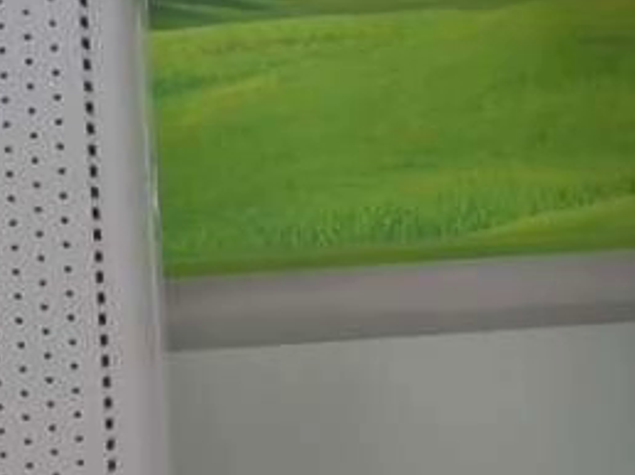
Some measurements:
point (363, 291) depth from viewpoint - 1.133 m
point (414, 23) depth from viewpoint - 1.153 m
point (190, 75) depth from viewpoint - 1.126 m
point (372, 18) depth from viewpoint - 1.149 m
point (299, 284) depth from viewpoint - 1.126 m
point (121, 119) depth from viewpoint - 0.652 m
